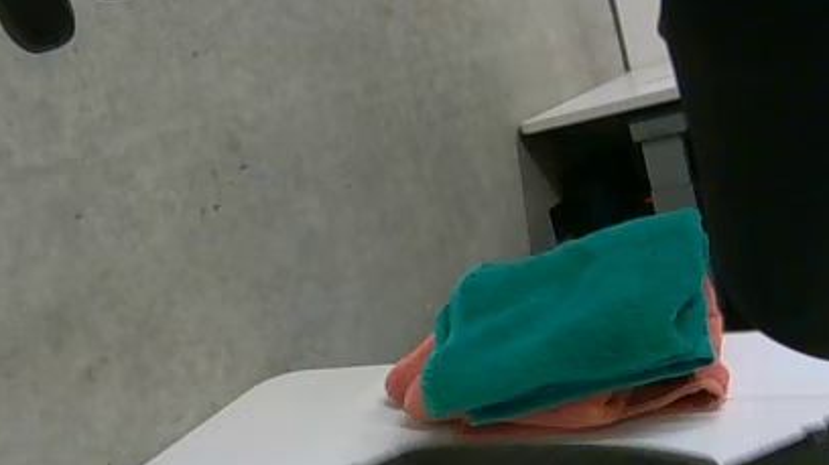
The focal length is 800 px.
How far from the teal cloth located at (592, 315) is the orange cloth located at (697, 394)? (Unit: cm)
11.0 cm

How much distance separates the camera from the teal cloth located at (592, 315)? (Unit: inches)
21.0 in

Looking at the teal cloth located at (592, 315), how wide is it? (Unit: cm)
11.1 cm

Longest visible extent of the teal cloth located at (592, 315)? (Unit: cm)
19.2 cm

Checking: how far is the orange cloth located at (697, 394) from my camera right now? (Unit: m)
0.566 m

